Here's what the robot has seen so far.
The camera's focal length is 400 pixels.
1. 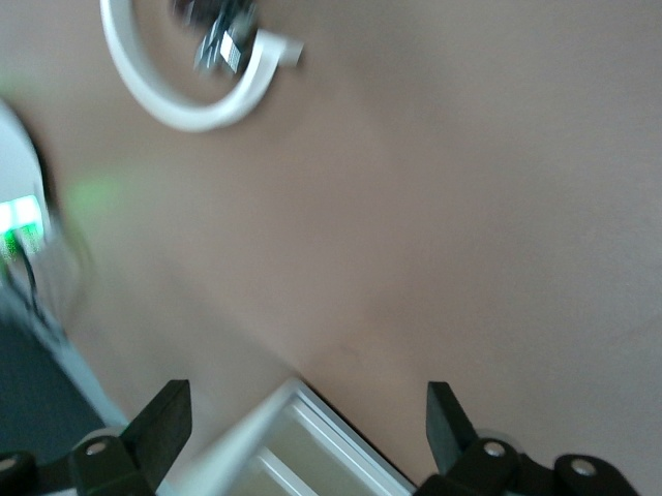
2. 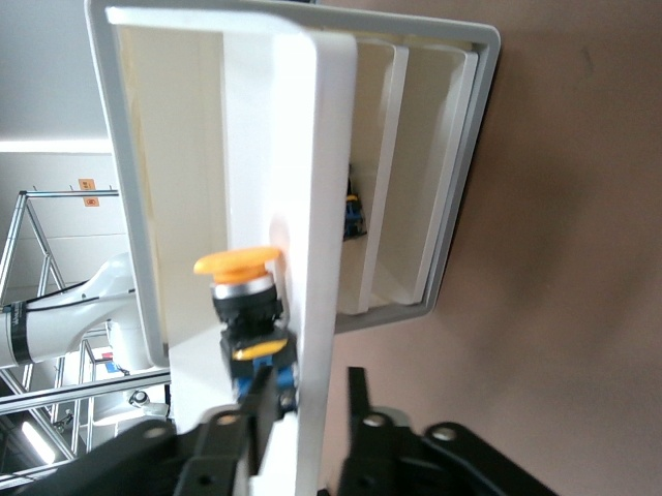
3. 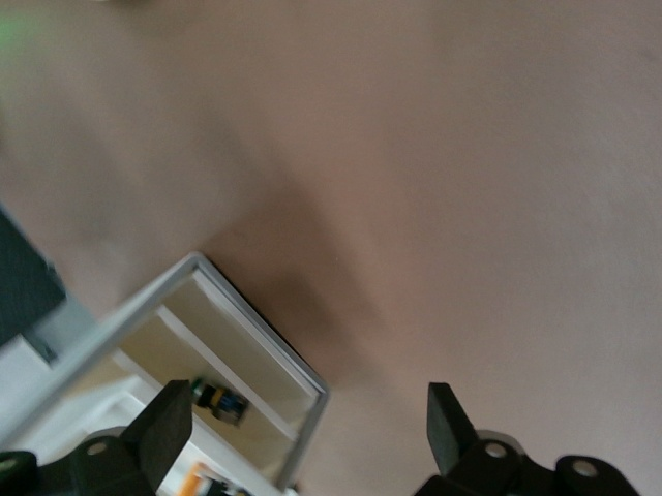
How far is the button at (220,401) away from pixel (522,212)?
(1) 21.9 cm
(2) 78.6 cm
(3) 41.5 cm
(3) 41.5 cm
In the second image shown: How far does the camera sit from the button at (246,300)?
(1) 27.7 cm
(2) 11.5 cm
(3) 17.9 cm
(3) 17.9 cm
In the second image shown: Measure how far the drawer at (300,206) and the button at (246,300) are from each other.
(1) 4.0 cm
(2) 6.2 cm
(2) 6.2 cm
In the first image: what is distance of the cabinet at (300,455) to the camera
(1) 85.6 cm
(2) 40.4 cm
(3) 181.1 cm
(2) 40.4 cm
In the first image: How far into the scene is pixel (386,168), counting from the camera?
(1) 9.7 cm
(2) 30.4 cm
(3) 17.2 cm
(2) 30.4 cm
